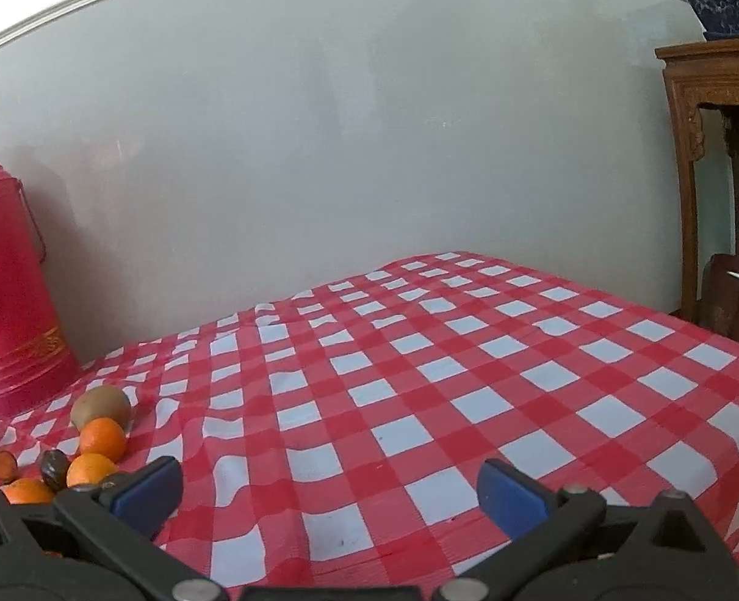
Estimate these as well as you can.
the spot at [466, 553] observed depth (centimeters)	16.7
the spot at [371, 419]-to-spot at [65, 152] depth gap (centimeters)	22.7
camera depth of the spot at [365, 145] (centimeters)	64.6
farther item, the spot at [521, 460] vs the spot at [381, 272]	spot at [381, 272]
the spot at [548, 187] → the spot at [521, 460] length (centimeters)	64.7
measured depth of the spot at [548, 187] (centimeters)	74.8
